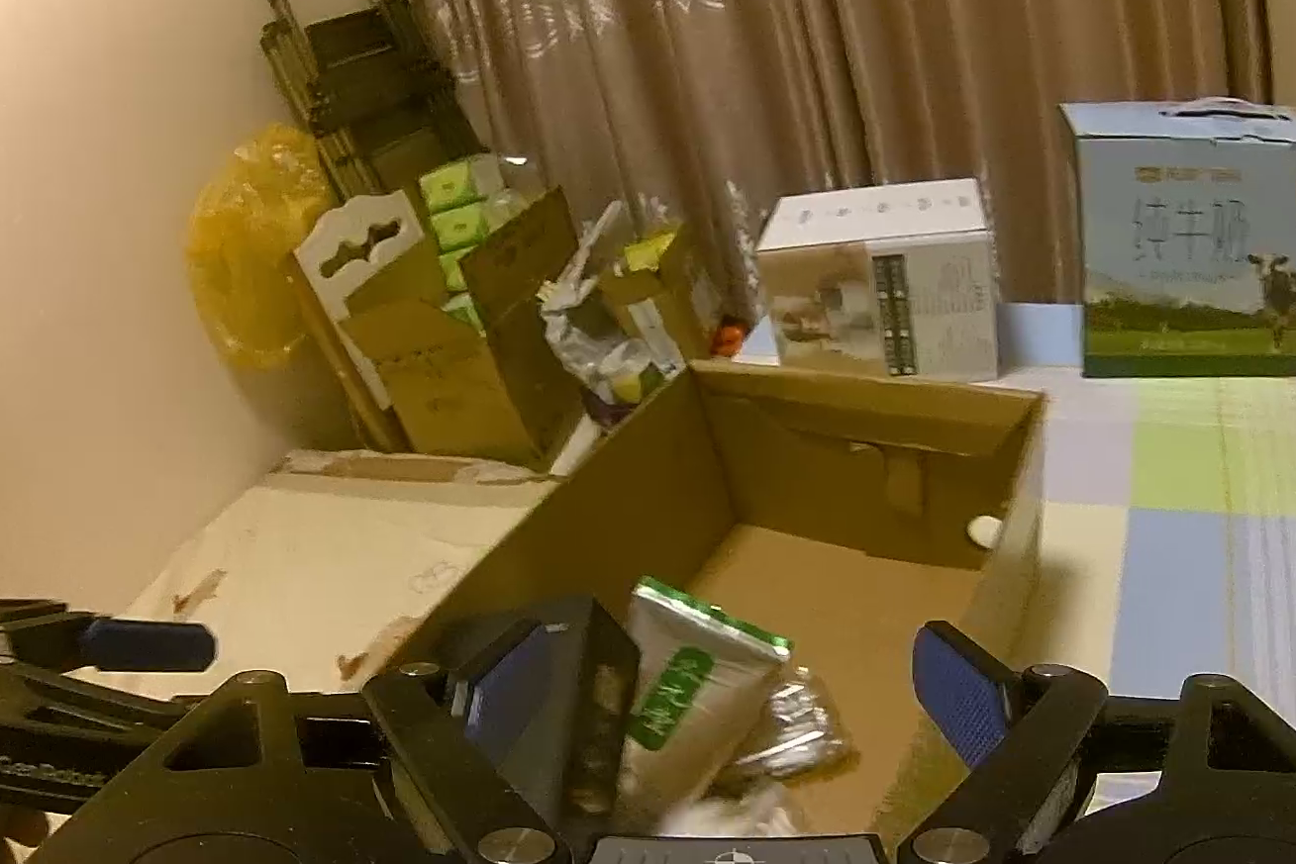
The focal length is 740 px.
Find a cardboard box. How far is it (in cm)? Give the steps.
Pixel: (874, 278)
Edges: (763, 293), (993, 278)
Size in the image = sqrt((993 - 763)^2 + (293 - 278)^2) = 230 px
Physical size ≈ 18.0 cm
Distance from the camera = focal length * physical size / size in the image = 740 * 18.0 / 230 = 57.9 cm
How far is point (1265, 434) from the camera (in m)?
0.44
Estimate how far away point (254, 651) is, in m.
0.95
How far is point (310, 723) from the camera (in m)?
0.08
